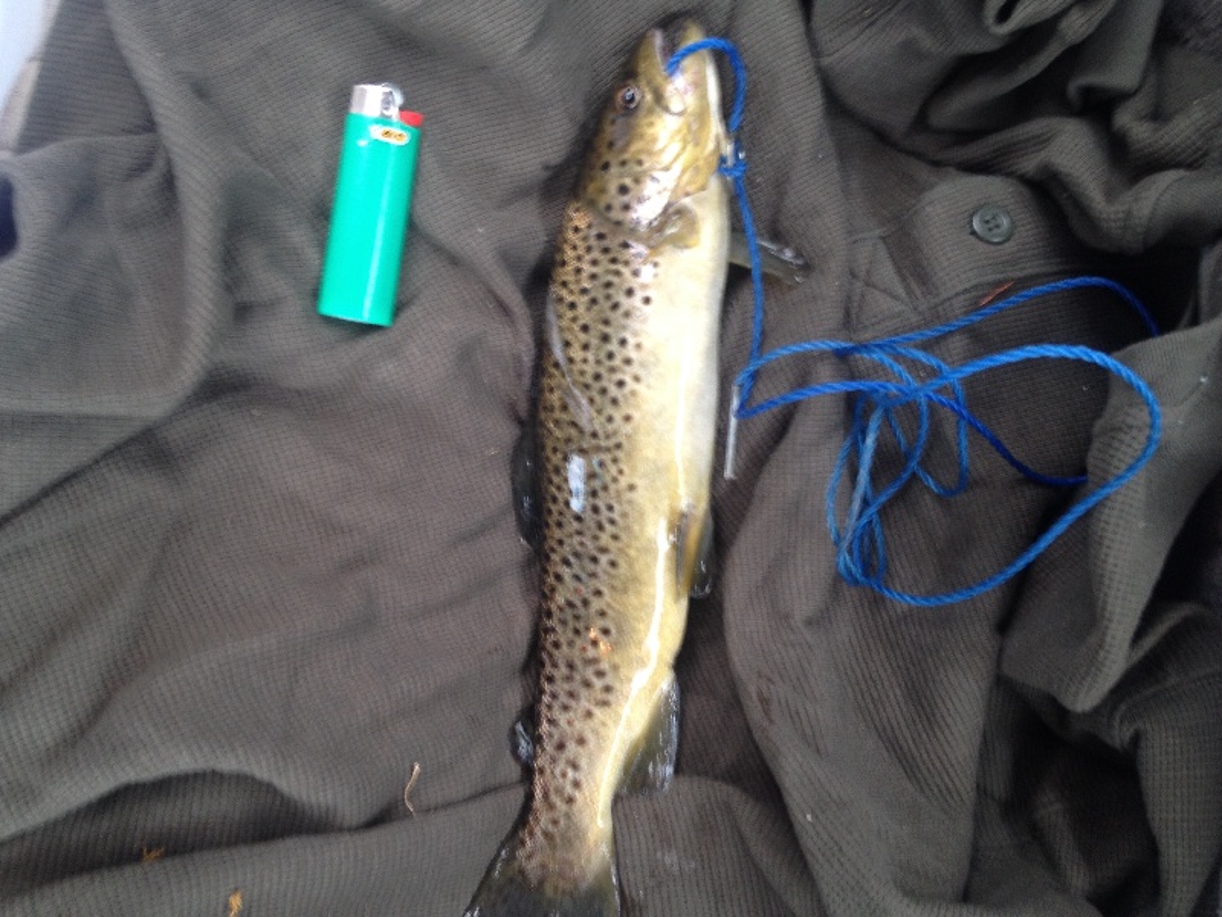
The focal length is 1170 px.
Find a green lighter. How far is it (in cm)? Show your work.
Pixel: (370, 208)
Opposite edges: (355, 318), (388, 83)
Span in the image = sqrt((388 - 355)^2 + (318 - 83)^2) = 237 px
Actual span: about 7.9 cm
Depth = focal length * actual span / span in the image = 1170 * 7.9 / 237 = 39.0 cm
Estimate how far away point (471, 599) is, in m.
0.419
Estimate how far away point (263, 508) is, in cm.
39.4
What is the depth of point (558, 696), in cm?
41.5
